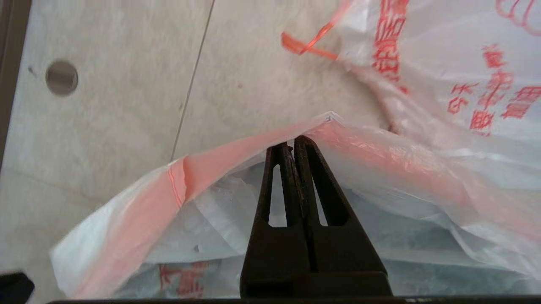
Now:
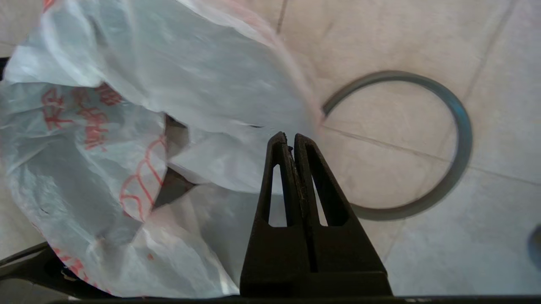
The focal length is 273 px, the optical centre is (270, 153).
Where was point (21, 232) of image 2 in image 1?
out of view
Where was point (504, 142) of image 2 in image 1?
out of view
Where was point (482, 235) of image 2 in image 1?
out of view
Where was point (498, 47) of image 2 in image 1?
out of view
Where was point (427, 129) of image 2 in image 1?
out of view
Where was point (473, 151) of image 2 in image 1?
out of view
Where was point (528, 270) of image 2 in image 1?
out of view
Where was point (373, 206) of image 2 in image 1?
out of view
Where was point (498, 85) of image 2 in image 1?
out of view
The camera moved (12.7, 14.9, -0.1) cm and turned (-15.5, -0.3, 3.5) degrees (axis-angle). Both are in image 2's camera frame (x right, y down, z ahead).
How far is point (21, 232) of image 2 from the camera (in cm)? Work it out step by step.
Same point in image 1: out of view, so can't triangulate
Depth by eye ≈ 62.8 cm
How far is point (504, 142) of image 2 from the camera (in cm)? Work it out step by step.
Same point in image 1: out of view, so can't triangulate
Depth by eye ≈ 42.3 cm
